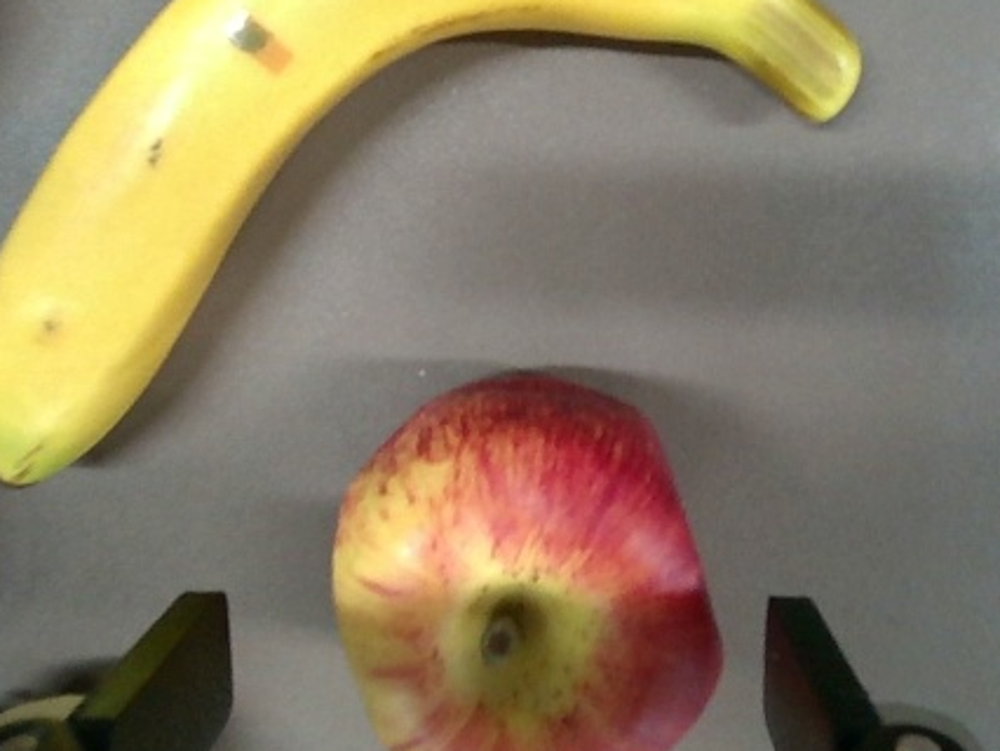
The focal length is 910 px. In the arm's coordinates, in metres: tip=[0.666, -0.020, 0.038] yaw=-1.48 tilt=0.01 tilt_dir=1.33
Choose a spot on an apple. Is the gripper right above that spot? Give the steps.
Apple: pixel (519, 587)
Spot straight below the gripper: (497, 647)
Gap right in the image ≈ 0.006 m
Gap up in the image ≈ 0.019 m
Image right, in the arm's axes = (cos(yaw), sin(yaw)) = (cos(-1.48), sin(-1.48)) = (0.091, -0.996)
Image up, in the arm's axes = (-sin(yaw), cos(yaw)) = (0.996, 0.091)
Move = gap right × image right + gap up × image up = 0.006 × (0.091, -0.996) + 0.019 × (0.996, 0.091) = (0.019, -0.004) m
New position = tip + move = (0.666, -0.020) + (0.019, -0.004) = (0.685, -0.024) m
Length of the move = √(0.019² + (-0.004)²) = 0.019 m
Lined up (within 0.02 m)? 0.019 < 0.02, so yes
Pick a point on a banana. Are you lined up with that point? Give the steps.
Banana: pixel (360, 73)
Spot straight below the gripper: (497, 647)
Gap right in the image ≈ -0.023 m
Gap up in the image ≈ 0.103 m
Image right, in the arm's axes = (cos(yaw), sin(yaw)) = (cos(-1.48), sin(-1.48)) = (0.091, -0.996)
Image up, in the arm's axes = (-sin(yaw), cos(yaw)) = (0.996, 0.091)
Move = gap right × image right + gap up × image up = -0.023 × (0.091, -0.996) + 0.103 × (0.996, 0.091) = (0.100, 0.032) m
New position = tip + move = (0.666, -0.020) + (0.100, 0.032) = (0.766, 0.012) m
Length of the move = √(0.100² + 0.032²) = 0.105 m
Lined up (within 0.02 m)? 0.105 ≥ 0.02, so no
